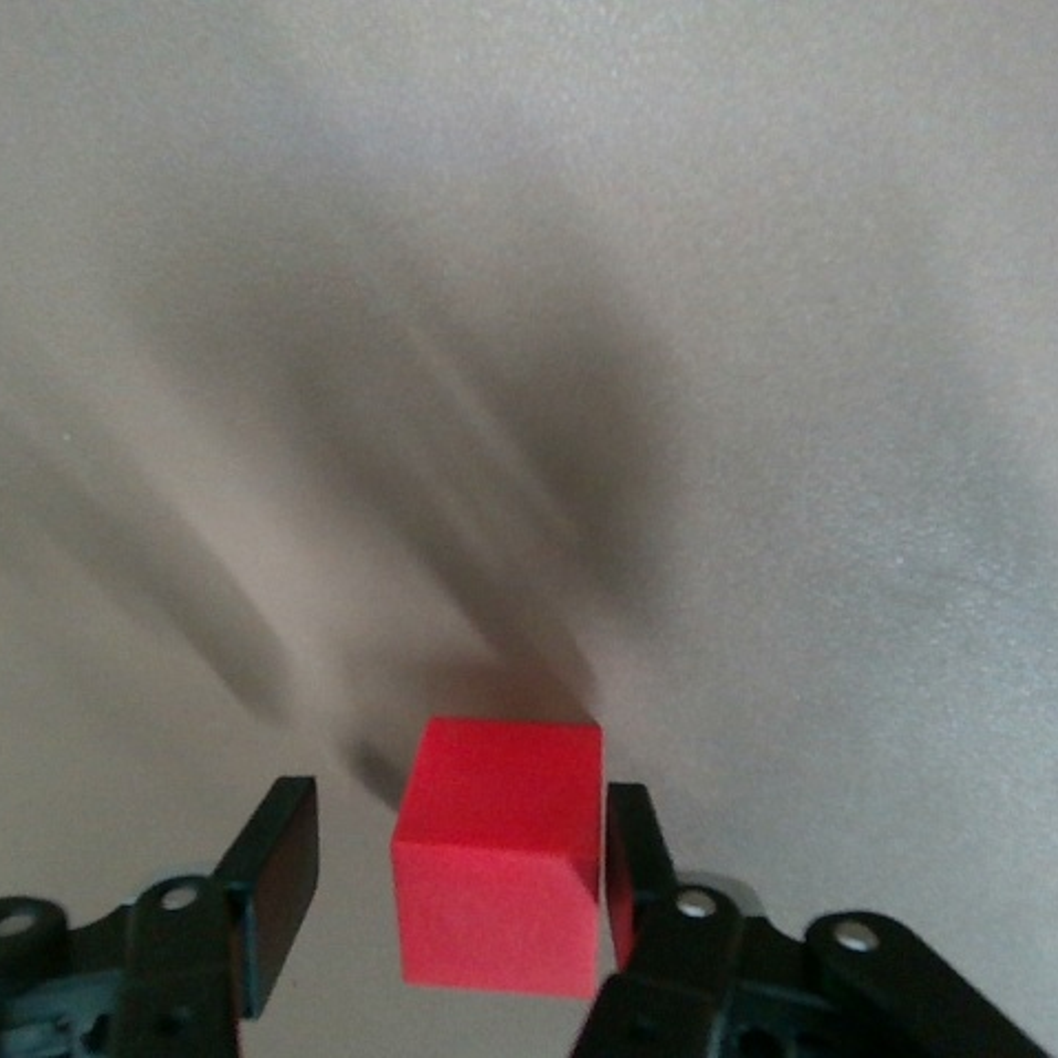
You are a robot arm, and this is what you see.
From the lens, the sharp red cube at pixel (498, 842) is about 0.132 m away.
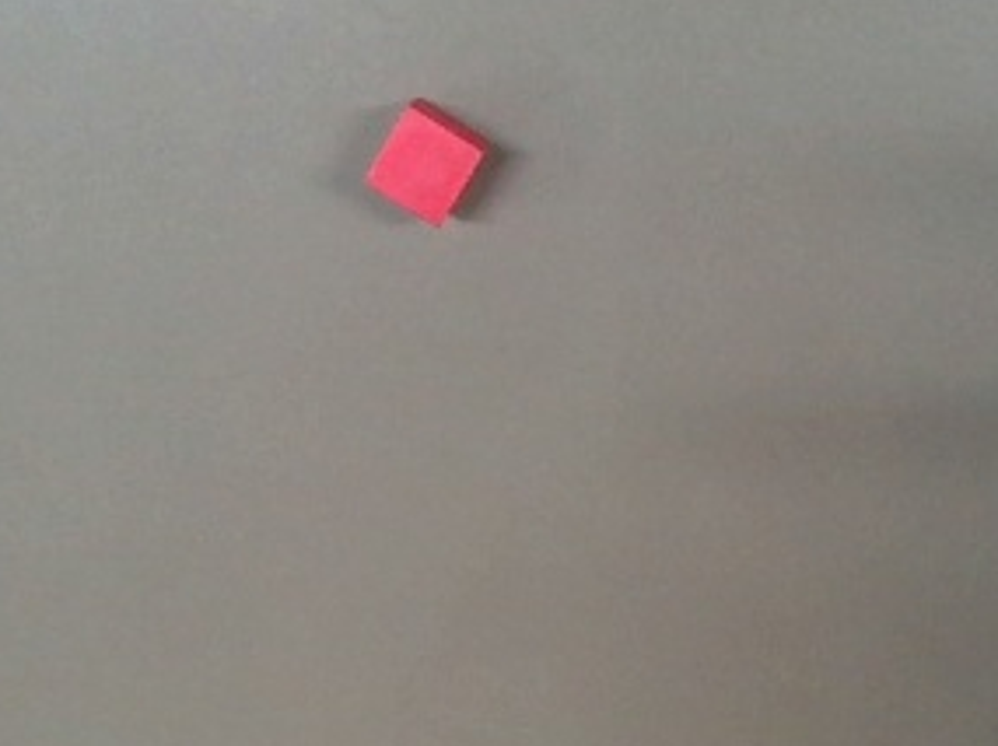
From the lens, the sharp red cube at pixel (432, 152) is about 0.521 m away.
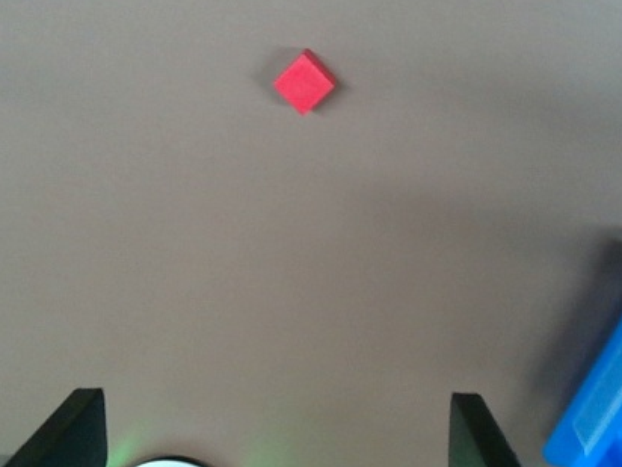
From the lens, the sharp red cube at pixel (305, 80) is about 0.449 m away.
